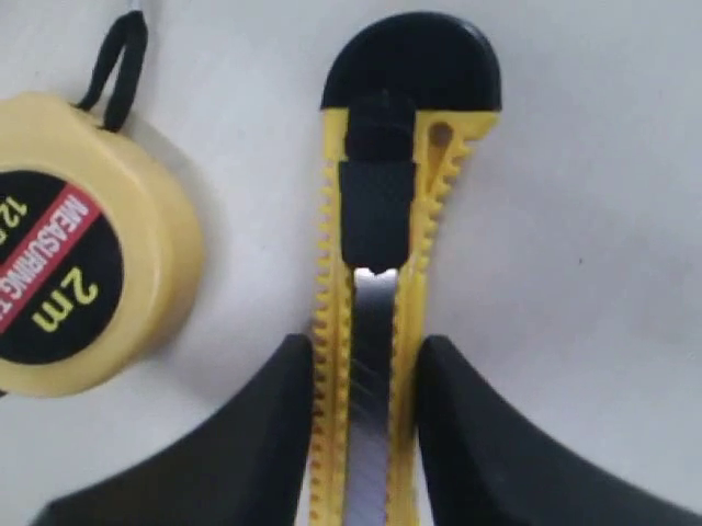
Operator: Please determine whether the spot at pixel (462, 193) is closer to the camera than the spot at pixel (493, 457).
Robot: no
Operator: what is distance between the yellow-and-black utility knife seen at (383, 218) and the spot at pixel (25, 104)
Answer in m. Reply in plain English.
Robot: Around 0.077 metres.
